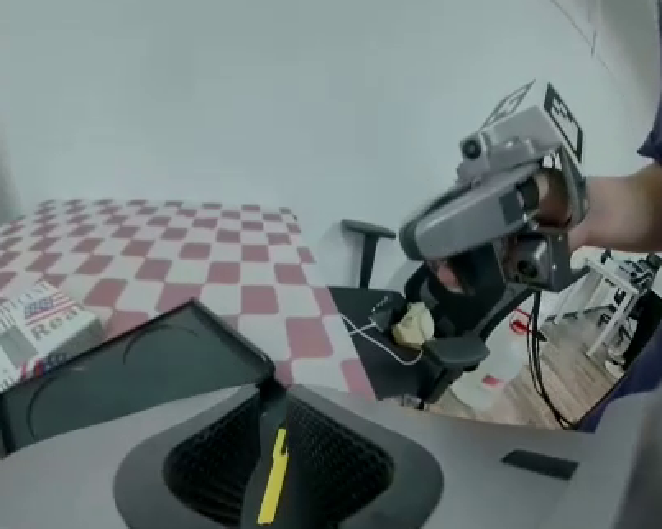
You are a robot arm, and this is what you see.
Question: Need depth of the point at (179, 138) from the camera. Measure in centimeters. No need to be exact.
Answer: Relative to the camera, the point at (179, 138) sits at a depth of 67 cm.

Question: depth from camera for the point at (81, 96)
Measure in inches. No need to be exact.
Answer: Seen from the camera, the point at (81, 96) lies at a depth of 18 in.

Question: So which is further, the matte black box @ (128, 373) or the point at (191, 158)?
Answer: Between the point at (191, 158) and the matte black box @ (128, 373), the one that lies farther from the camera is the point at (191, 158).

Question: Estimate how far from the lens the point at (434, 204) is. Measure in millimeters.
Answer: The point at (434, 204) is at a depth of 186 mm.

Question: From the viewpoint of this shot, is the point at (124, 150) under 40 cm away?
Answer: no

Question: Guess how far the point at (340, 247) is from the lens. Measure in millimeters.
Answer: Looking through the camera, the point at (340, 247) is about 1062 mm away.

